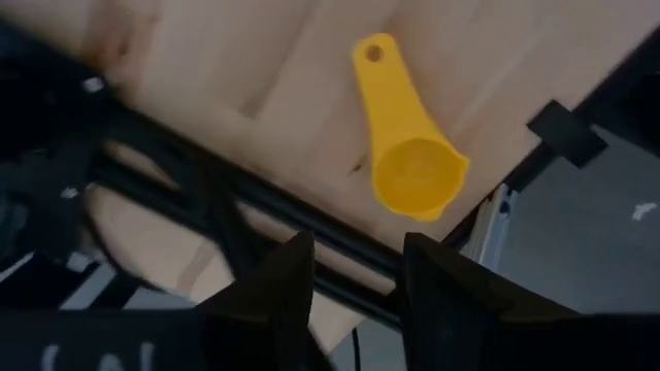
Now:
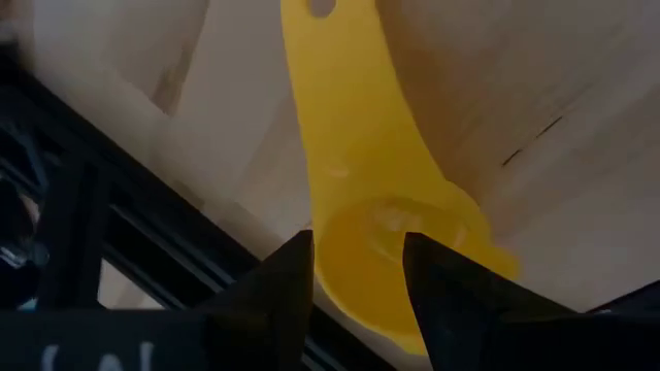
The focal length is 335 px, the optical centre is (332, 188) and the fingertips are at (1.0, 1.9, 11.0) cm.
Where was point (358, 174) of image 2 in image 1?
[397, 132]
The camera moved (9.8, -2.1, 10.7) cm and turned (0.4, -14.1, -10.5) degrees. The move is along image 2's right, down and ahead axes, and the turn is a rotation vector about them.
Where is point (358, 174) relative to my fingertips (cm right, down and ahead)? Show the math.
In image 1: (397, 132)
Lens distortion: small
With the camera's turn undone = (397, 132) rotated by (-0.4, 14.1, 10.5) degrees = (498, 151)
Disparity in x = 498 - 358 = 140 px
Pixels from centre = 498 - 332 = 166 px
Depth = (focal length × move right - pixels from centre × move ahead) / disparity = (335 × 9.8 - 166 × 10.7) / 140 = (3283 - 1776.2) / 140 = 1506.8 / 140 = 10.8 cm
Right of the camera = (x - centre x) × depth / focal length = (358 - 332) × 10.8 / 335 = 0.8 cm
Down from the camera = (y - centre y) × depth / focal length = (174 - 188) × 10.8 / 335 = -0.5 cm
Offset = (right, down, depth) - fingertips = (0.8, -0.5, 10.8) - (1.0, 1.9, 11.0) = (-0.2, -2.4, -0.2) cm
Would closing now pinch that exact spot? no
